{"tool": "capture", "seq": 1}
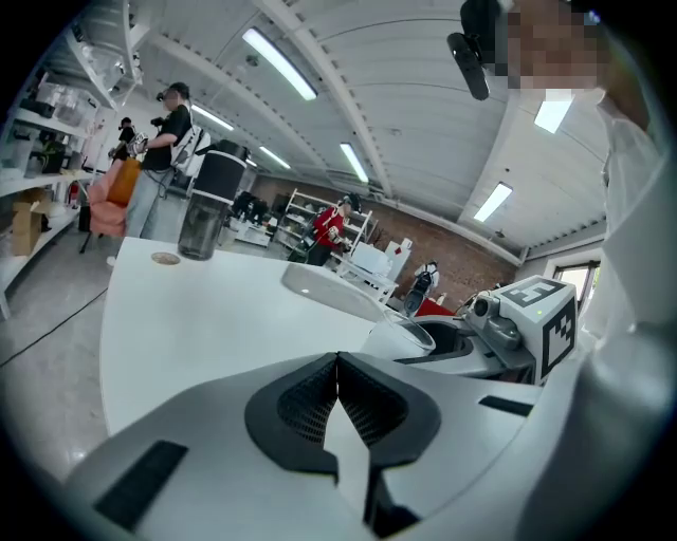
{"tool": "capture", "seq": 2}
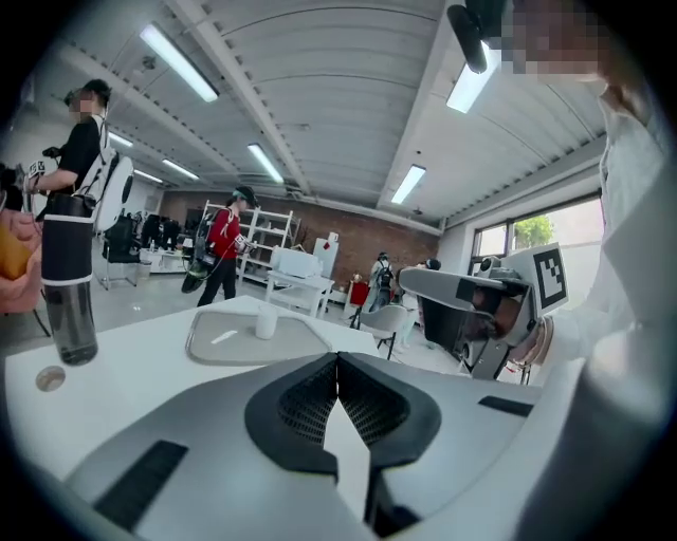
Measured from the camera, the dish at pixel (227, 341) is 32.6 centimetres away.
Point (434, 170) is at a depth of 214.3 centimetres.
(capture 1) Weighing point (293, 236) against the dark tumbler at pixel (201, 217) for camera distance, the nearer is the dark tumbler at pixel (201, 217).
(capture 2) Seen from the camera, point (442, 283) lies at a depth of 12.9 centimetres.
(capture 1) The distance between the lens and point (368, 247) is 170.4 centimetres.
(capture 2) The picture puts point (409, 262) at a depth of 411.3 centimetres.
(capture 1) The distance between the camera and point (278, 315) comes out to 27.4 centimetres.
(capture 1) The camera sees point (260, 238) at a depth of 369.3 centimetres.
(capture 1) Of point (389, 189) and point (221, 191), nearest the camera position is point (221, 191).
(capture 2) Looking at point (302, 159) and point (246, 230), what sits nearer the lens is point (302, 159).
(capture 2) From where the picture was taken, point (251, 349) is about 33.4 centimetres away.
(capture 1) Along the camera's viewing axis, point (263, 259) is 52.3 centimetres out.
